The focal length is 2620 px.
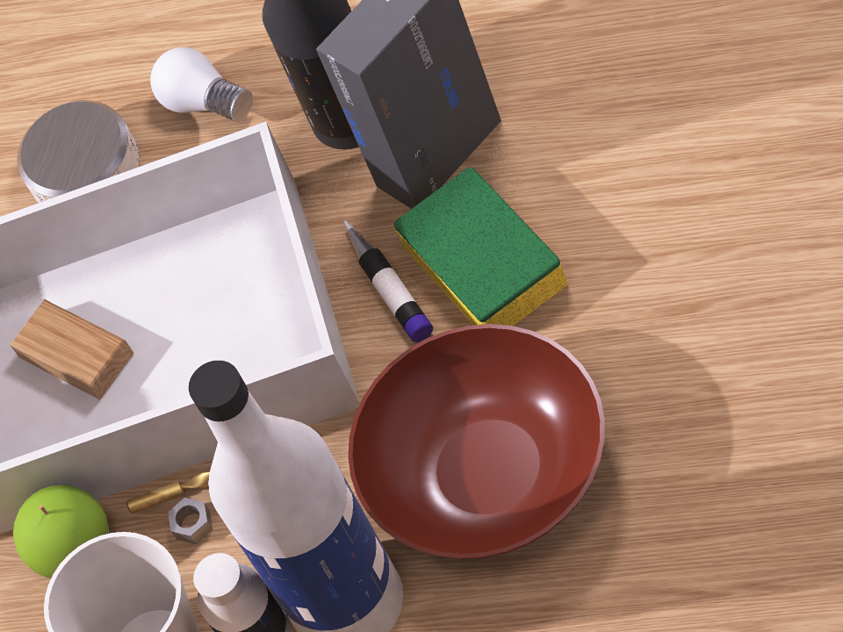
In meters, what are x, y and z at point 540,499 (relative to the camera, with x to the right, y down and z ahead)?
(0.078, 0.120, 1.712)

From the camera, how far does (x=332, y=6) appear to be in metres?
1.78

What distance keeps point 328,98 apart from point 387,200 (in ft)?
0.28

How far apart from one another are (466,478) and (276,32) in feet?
1.09

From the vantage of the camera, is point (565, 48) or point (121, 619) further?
point (565, 48)

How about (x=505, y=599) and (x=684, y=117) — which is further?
(x=684, y=117)

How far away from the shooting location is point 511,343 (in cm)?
174.1

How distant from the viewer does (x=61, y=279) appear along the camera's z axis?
188.9cm

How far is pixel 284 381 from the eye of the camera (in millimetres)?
1732

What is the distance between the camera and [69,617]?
1679mm

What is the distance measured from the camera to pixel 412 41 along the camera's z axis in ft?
5.69

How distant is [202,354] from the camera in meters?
1.83

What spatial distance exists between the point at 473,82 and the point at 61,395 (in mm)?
362

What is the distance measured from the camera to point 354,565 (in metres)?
1.61

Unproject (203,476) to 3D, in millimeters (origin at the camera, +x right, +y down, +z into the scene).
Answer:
(-148, 109, 1774)

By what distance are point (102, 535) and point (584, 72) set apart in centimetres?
48.0

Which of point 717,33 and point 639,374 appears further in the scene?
point 717,33

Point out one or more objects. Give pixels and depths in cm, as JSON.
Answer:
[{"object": "can", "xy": [75, 148], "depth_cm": 190.5}, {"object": "bowl", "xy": [476, 441], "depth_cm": 174.5}]
